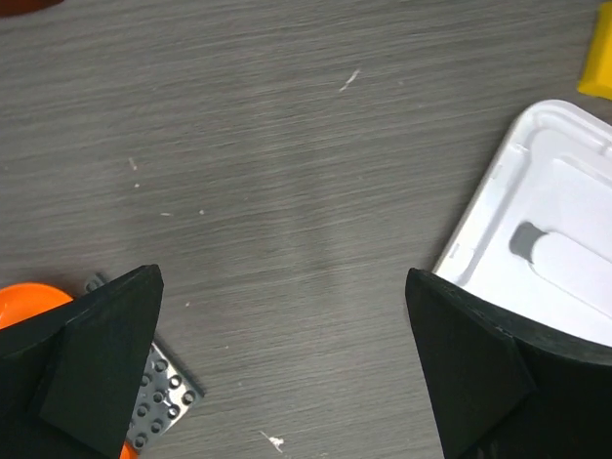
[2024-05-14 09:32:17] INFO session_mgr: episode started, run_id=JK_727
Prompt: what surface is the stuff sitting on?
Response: A dark grey wood-grain surface with some light scuffs and chips.

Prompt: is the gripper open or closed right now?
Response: Open

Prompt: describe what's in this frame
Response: Two black gripper fingers over a scuffed grey wood-grain surface, with a white plastic lid-like item at right, a grey studded piece and something orange at lower left, and bits of a yellow and a reddish-brown object at the top corners.

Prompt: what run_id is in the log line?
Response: JK_727

Prompt: How far must I push the gripper forward so the fingertips line up with the grey studded plate at pixel <154, 387> in millimeters?
Response: 29 millimeters

Prompt: How far must the arm move sideways so the gripper is aligned with the grey studded plate at pixel <154, 387> in millimeters?
Response: 99 millimeters to the left

